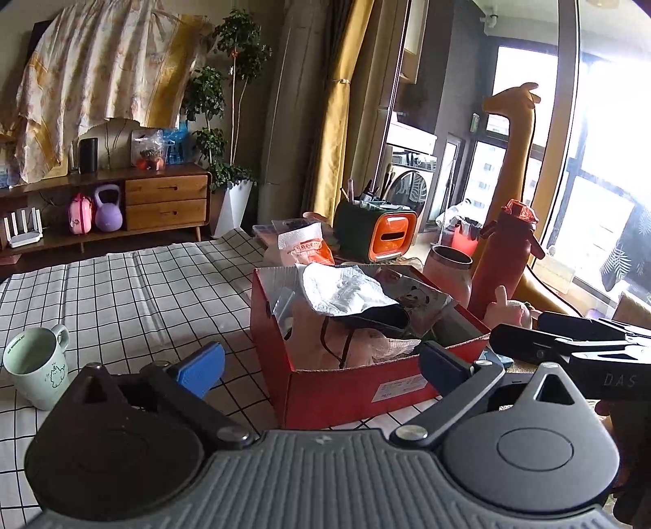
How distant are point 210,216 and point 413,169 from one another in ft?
4.92

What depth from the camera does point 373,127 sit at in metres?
1.71

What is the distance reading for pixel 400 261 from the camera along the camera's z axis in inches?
32.40

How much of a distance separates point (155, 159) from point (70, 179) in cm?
53.6

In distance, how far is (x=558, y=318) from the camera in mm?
201

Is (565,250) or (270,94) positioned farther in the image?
(565,250)

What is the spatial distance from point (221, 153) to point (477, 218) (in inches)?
92.95

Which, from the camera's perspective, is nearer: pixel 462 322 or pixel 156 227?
pixel 462 322

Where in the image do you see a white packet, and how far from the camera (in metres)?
(342, 289), 0.359 metres

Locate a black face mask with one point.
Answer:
[379,318]

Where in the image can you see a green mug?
(37,366)

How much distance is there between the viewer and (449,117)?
2224 millimetres

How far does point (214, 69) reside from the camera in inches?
55.21

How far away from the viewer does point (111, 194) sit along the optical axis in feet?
4.42

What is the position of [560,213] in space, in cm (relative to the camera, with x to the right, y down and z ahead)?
(212.7, -50.7, 208.9)

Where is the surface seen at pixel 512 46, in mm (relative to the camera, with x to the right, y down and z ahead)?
(1864, -2196, 1924)

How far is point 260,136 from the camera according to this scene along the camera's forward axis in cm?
184.7

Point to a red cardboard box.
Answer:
(346,387)

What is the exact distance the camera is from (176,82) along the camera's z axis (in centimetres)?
140.4

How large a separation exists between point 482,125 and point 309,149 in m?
1.89

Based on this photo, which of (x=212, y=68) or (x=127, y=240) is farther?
(x=127, y=240)
